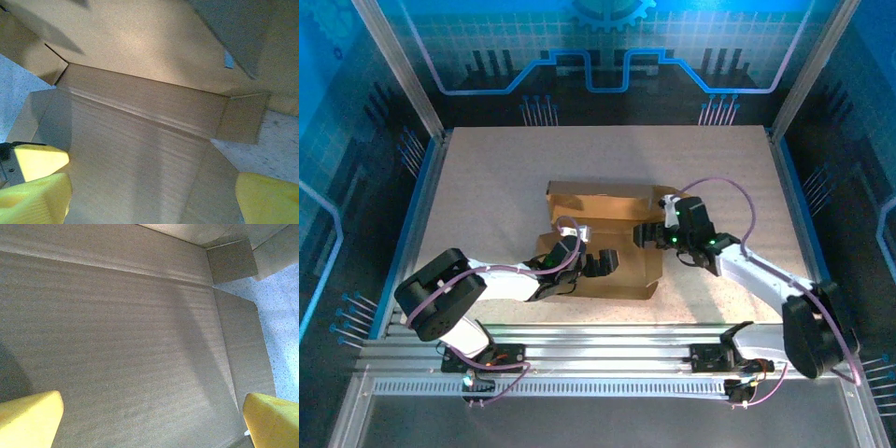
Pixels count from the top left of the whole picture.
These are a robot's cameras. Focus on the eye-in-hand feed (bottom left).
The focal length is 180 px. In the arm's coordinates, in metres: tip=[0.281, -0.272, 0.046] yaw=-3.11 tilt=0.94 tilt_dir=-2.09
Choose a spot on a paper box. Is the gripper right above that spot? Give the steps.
Paper box: pixel (116, 331)
Spot straight below the gripper: (121, 399)
Error right in the picture ≈ -0.007 m
Error up in the picture ≈ 0.045 m
Picture right, in the arm's axes = (cos(yaw), sin(yaw)) = (cos(-3.11), sin(-3.11)) = (-1.000, -0.032)
Picture up, in the arm's axes = (-sin(yaw), cos(yaw)) = (0.032, -1.000)
Move = error right × picture right + error up × picture up = -0.007 × (-1.000, -0.032) + 0.045 × (0.032, -1.000) = (0.008, -0.045) m
New position = tip + move = (0.281, -0.272) + (0.008, -0.045) = (0.289, -0.317) m
Distance to move = √(0.008² + (-0.045)²) = 0.046 m
Lined up (within 0.02 m)? 0.046 ≥ 0.02, so no
